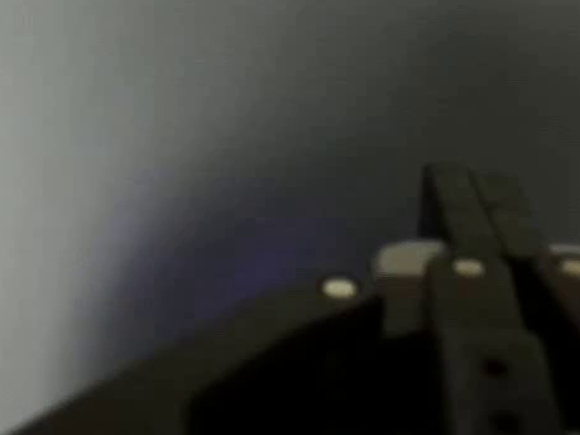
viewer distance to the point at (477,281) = 12.3 centimetres.
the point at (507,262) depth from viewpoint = 13.2 centimetres.
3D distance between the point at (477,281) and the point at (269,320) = 2.8 centimetres.
